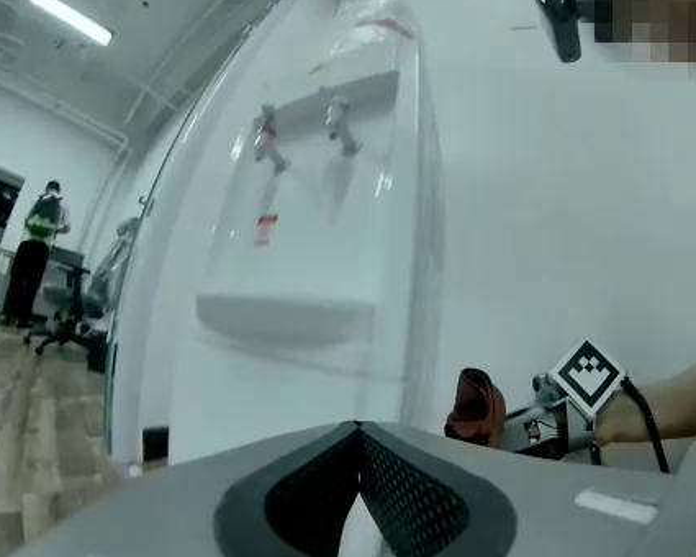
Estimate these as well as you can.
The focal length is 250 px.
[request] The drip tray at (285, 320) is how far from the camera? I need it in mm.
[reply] 204 millimeters
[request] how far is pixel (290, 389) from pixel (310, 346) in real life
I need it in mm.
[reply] 43 millimeters
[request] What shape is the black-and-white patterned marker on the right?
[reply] A square, tilted like a diamond
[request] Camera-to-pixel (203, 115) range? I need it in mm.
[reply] 728 millimeters
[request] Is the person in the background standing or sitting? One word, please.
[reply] Standing
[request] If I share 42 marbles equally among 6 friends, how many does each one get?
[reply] Each friend gets 7 marbles.
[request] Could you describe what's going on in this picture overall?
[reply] A white dispenser with two taps, partly covered in clear plastic, stands against a pale wall, with dark gripper fingers in the foreground. On the right, an arm is beside a device carrying a black-and-white marker and something reddish-brown. Off to the left, a person stands near an office chair in a room with a wood-look floor.
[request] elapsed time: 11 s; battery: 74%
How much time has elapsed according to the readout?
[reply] The elapsed time is 11 s.
